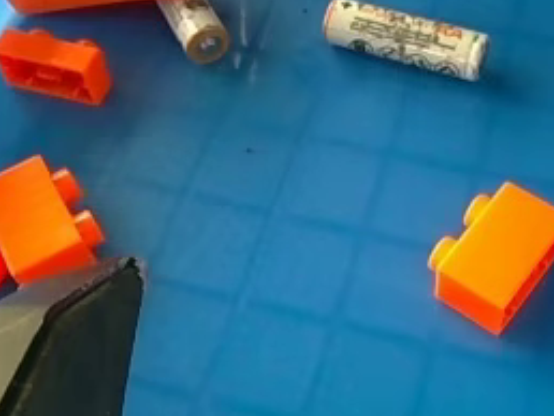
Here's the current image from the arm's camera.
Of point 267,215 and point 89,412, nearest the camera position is point 89,412.
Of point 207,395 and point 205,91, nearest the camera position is point 207,395.
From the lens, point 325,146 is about 23.0 centimetres away.
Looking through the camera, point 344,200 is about 22.1 centimetres away.
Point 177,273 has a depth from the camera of 21.6 centimetres.
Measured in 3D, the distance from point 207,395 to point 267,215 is 5.0 centimetres.
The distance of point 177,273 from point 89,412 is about 13.2 centimetres.
